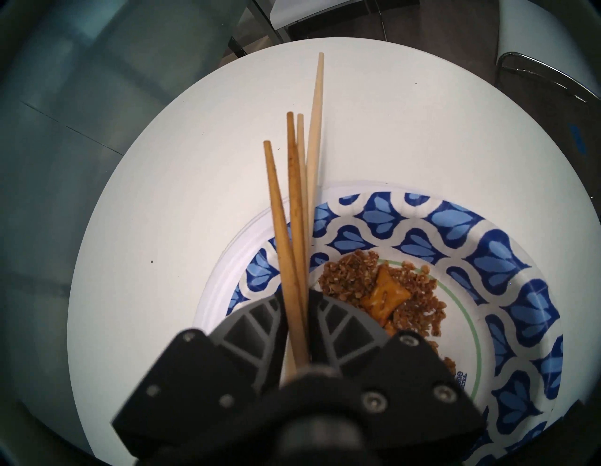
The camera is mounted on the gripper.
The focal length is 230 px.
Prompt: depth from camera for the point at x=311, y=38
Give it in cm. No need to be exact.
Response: Seen from the camera, the point at x=311, y=38 lies at a depth of 142 cm.

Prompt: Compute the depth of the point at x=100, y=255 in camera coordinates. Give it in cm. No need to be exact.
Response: The point at x=100, y=255 sits 40 cm from the camera.

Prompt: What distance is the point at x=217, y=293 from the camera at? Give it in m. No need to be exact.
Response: Seen from the camera, the point at x=217, y=293 lies at a depth of 0.20 m.

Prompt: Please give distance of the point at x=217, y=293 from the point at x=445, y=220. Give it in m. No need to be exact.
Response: The distance of the point at x=217, y=293 from the point at x=445, y=220 is about 0.18 m.

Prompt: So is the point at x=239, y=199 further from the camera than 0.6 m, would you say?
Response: no

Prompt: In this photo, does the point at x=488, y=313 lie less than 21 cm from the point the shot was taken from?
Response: yes

